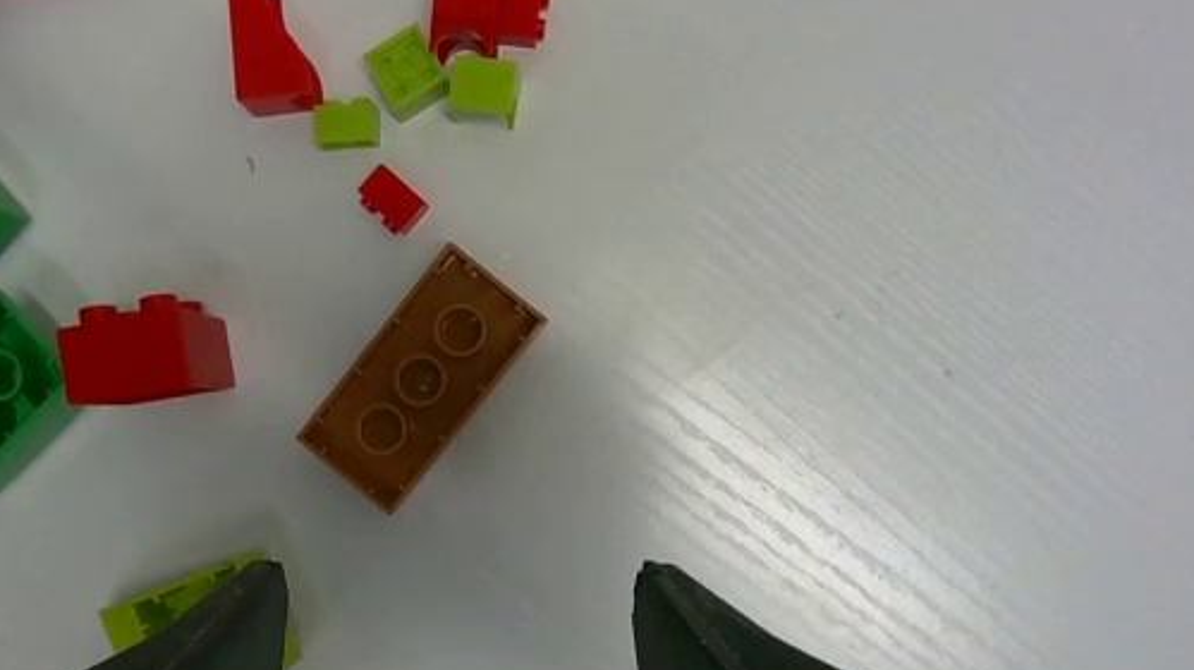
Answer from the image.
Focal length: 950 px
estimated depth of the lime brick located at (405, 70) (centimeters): 24
